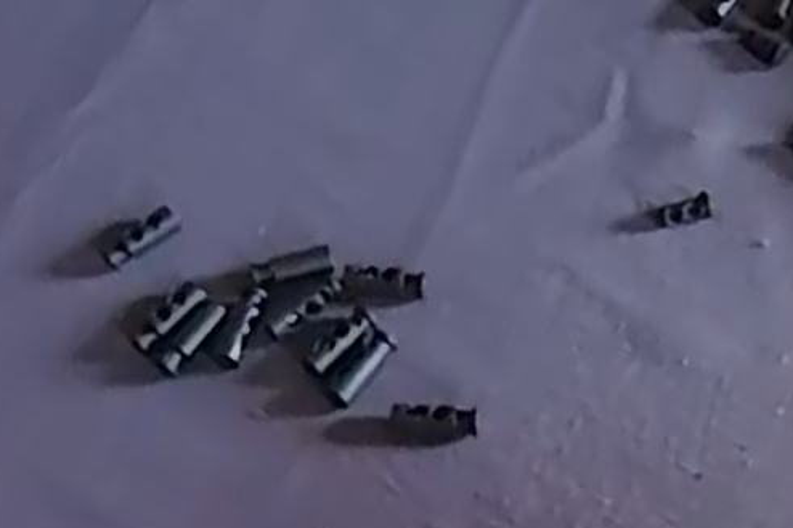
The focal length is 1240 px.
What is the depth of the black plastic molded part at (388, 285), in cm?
36.2
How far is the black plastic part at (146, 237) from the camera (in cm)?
37.3
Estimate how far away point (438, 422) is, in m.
0.336
